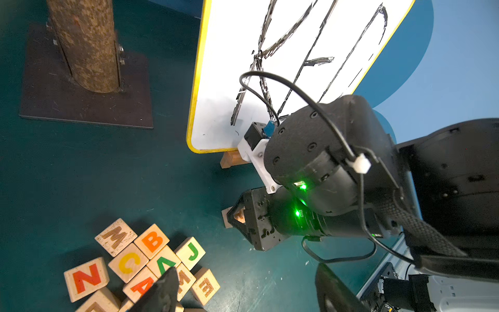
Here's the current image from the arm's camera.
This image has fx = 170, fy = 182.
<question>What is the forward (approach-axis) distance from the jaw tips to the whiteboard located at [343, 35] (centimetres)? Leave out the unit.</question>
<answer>24</answer>
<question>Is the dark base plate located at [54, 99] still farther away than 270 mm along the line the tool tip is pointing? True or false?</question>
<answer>False</answer>
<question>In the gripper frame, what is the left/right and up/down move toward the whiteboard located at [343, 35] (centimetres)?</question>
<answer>14 right, 14 up</answer>
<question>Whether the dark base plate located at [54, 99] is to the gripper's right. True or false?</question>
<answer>False</answer>
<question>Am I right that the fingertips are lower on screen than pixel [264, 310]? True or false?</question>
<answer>False</answer>
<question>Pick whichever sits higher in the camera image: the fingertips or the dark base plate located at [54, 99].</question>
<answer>The dark base plate located at [54, 99]</answer>
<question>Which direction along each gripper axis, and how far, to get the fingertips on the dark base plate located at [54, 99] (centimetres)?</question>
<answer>25 left, 6 up, 18 forward</answer>
